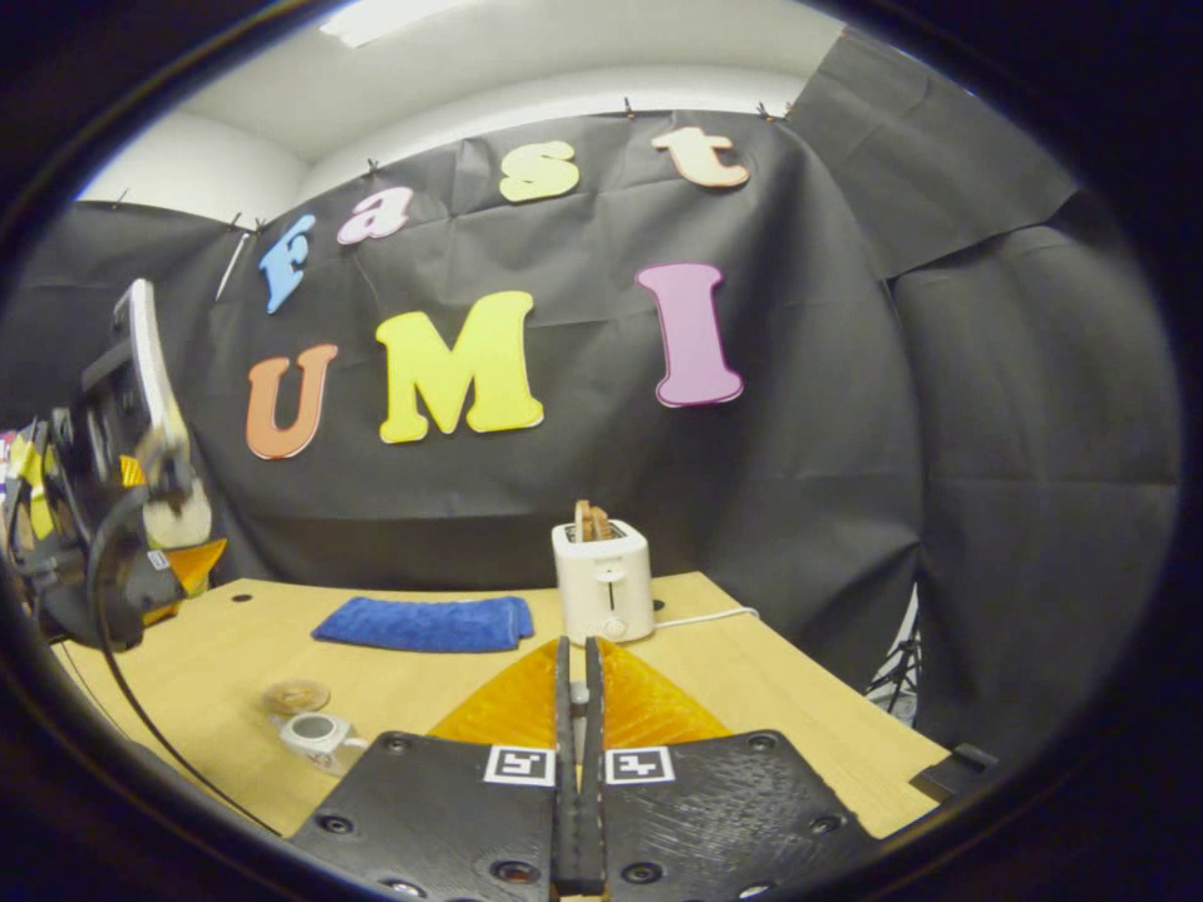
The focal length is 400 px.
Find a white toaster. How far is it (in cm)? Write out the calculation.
Pixel: (601, 580)
Opposite edges: (557, 580), (650, 572)
Size in pixels = √((650 - 557)² + (580 - 572)²) = 93 px
Physical size ≈ 12.2 cm
Depth = focal length · physical size / size in pixels = 400 · 12.2 / 93 = 52.5 cm
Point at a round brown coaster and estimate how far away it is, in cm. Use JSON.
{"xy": [296, 694], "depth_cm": 31.7}
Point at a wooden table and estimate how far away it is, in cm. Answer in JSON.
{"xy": [779, 703], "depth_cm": 29.2}
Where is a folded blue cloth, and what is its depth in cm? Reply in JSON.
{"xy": [422, 624], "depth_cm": 56.3}
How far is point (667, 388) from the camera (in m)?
0.677
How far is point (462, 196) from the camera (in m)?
0.800
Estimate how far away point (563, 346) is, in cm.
73.8
